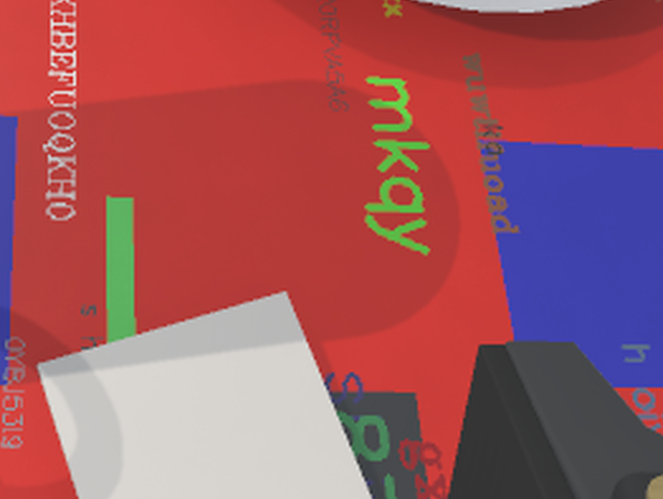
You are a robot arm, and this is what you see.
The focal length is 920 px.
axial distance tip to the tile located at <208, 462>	11.0 cm
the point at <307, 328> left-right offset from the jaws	2.8 cm right
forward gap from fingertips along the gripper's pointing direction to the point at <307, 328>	14.7 cm
